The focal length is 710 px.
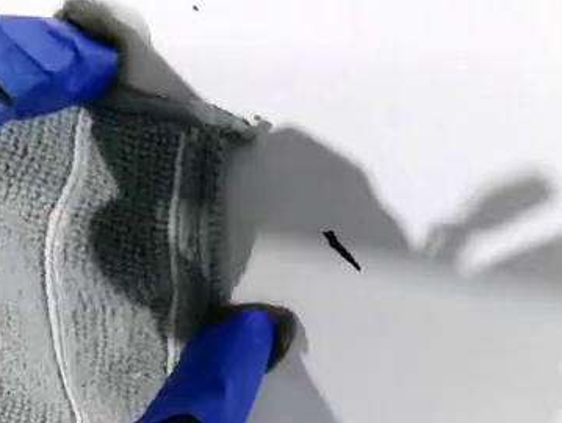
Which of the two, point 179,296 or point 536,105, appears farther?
point 179,296

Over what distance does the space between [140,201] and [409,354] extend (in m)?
0.054

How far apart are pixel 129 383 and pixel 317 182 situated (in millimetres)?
64

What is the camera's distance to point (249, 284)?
0.124 meters

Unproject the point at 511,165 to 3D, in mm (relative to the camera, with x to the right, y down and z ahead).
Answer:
(32, -7, 98)

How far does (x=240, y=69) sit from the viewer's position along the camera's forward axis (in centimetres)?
11.1

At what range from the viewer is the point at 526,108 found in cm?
9.5

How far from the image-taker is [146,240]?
129 mm

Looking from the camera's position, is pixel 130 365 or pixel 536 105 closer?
pixel 536 105

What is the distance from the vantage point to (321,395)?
12.5 centimetres

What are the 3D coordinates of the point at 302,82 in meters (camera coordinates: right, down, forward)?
(0.003, -0.019, 0.108)

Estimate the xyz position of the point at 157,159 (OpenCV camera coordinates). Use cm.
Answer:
(-2.1, -0.9, 12.3)

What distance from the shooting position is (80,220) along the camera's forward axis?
0.439 ft

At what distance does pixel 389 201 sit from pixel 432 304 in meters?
0.018

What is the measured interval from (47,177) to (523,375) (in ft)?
0.295

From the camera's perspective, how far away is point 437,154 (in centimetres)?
10.2

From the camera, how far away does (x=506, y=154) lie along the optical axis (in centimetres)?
9.8

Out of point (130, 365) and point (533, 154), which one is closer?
point (533, 154)

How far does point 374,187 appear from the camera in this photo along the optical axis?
4.26 inches

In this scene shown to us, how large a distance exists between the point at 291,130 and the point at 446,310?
0.037 metres

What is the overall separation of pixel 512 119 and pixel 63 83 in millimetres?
65
